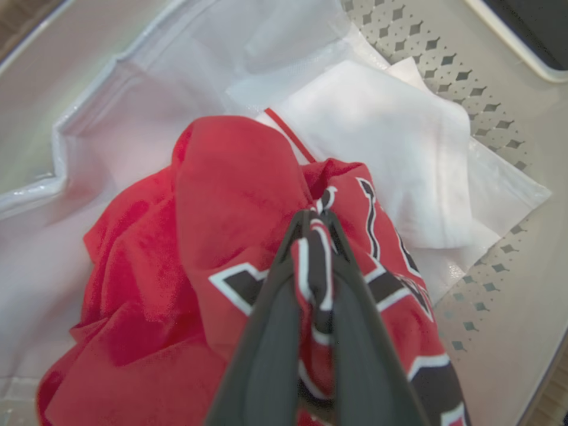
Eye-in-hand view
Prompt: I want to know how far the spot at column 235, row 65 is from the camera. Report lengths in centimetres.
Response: Close to 16 cm.

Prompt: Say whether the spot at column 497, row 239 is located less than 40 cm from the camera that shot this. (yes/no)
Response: Yes

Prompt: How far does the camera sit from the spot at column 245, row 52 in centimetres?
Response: It's 16 cm away.

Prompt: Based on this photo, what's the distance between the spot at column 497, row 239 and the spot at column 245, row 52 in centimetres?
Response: Just about 19 cm.

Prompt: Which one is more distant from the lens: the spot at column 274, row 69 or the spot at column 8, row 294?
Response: I think the spot at column 274, row 69.

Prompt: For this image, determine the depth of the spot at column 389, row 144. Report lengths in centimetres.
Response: The spot at column 389, row 144 sits about 18 cm away.

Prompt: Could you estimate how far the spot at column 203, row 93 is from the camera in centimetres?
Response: Approximately 16 cm.

